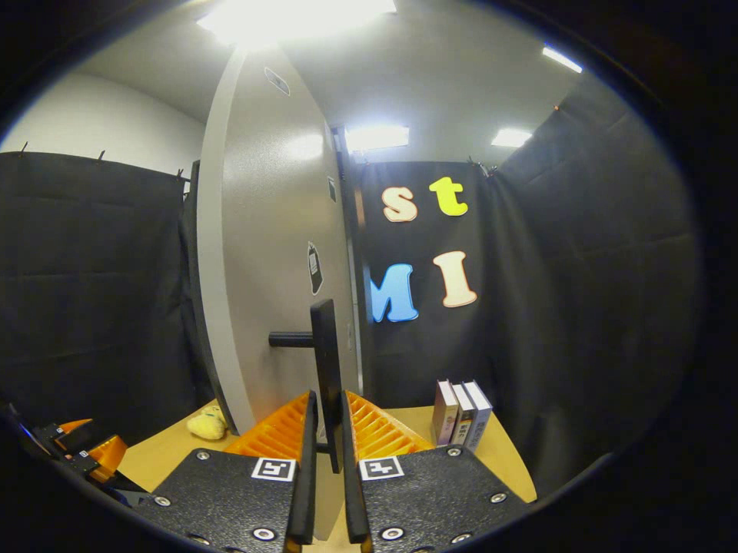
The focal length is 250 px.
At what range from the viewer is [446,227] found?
1.234 meters

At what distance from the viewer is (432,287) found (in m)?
1.168

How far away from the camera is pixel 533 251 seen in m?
0.902

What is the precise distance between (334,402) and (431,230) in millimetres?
1214

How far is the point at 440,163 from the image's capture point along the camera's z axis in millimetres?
1323

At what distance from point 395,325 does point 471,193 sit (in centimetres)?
94.0

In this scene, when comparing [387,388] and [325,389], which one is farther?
[387,388]

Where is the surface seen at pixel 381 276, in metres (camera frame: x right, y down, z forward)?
(0.062, 0.002, 1.181)

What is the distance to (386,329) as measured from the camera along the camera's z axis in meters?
1.133

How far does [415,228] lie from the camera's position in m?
1.231

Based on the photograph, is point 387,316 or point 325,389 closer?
point 325,389

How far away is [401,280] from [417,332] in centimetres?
29.3

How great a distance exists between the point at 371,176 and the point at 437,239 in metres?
0.544

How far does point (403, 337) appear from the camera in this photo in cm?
112.4

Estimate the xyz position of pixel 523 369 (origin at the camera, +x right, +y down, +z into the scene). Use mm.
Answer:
(691, 433, 839)

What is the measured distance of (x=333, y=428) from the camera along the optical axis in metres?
0.115
